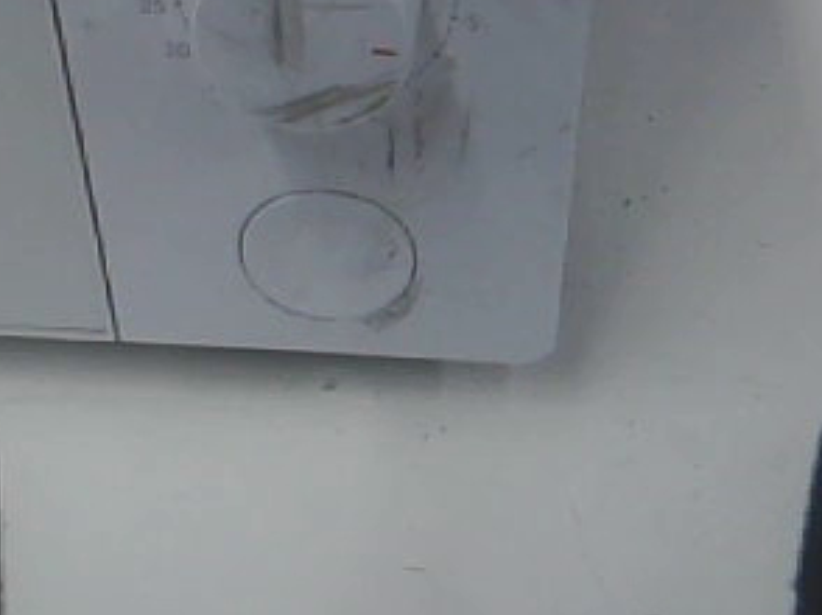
### i wonder if the round button at (331, 258) is wider than 0.02m
Yes

### Estimate how far from the lens the round button at (331, 258) is. [m]
0.279m

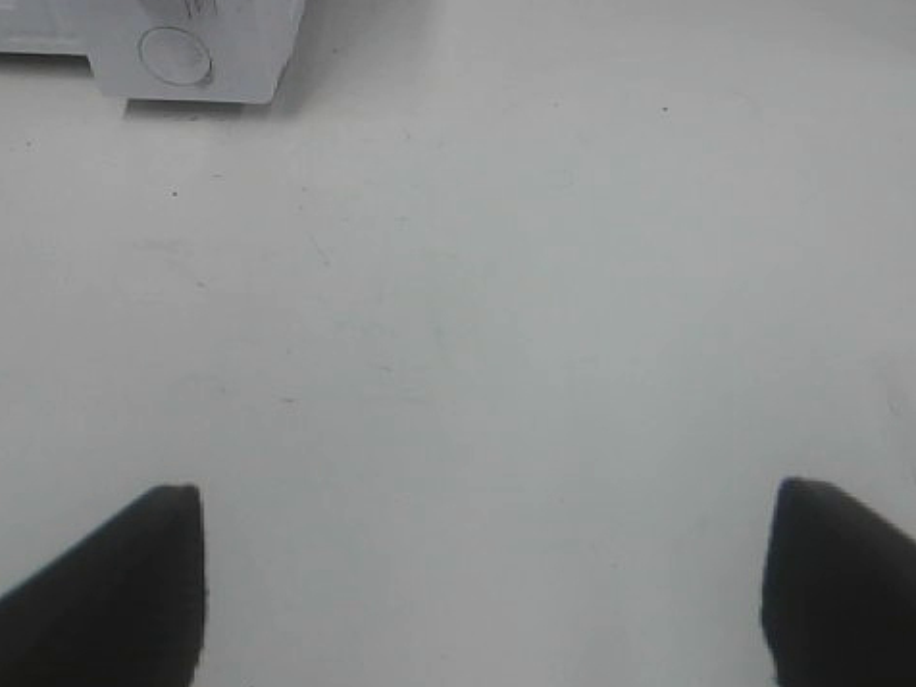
### Estimate how far from the lens the round button at (176, 58) is. [m]
0.498m

